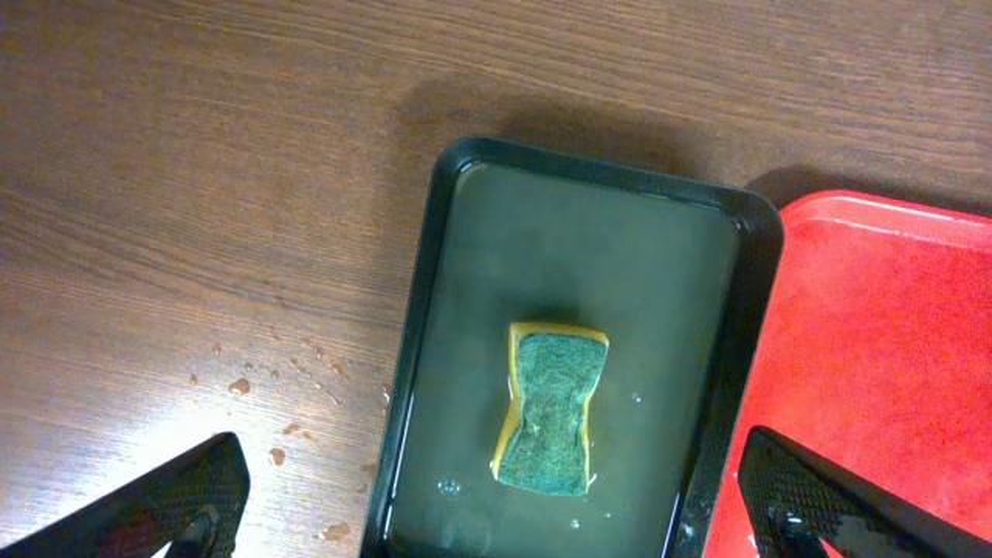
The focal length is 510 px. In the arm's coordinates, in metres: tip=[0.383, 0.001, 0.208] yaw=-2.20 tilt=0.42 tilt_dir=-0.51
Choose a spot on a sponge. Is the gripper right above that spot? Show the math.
Sponge: pixel (555, 351)
Where the gripper would land: (513, 326)
Offset right in the image: about 0.025 m
Offset up in the image: about -0.012 m
Image right, in the arm's axes = (cos(yaw), sin(yaw)) = (cos(-2.20), sin(-2.20)) = (-0.589, -0.808)
Image up, in the arm's axes = (-sin(yaw), cos(yaw)) = (0.808, -0.589)
Move = offset right * image right + offset up * image up = 0.025 * (-0.589, -0.808) + (-0.012) * (0.808, -0.589) = (-0.024, -0.013) m
Target = tip + move = (0.383, 0.001) + (-0.024, -0.013) = (0.359, -0.012) m
Distance to move = sqrt((-0.024)^2 + (-0.013)^2) = 0.027 m
Lined up (within 0.02 m)? 0.027 >= 0.02, so no
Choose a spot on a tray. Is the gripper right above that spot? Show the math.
Tray: pixel (622, 250)
Where the gripper would land: (513, 326)
Offset right in the image: about 0.065 m
Offset up in the image: about 0.045 m
Image right, in the arm's axes = (cos(yaw), sin(yaw)) = (cos(-2.20), sin(-2.20)) = (-0.589, -0.808)
Image up, in the arm's axes = (-sin(yaw), cos(yaw)) = (0.808, -0.589)
Move = offset right * image right + offset up * image up = 0.065 * (-0.589, -0.808) + 0.045 * (0.808, -0.589) = (-0.002, -0.079) m
Target = tip + move = (0.383, 0.001) + (-0.002, -0.079) = (0.381, -0.078) m
Distance to move = sqrt((-0.002)^2 + (-0.079)^2) = 0.079 m
Lined up (within 0.02 m)? 0.079 >= 0.02, so no
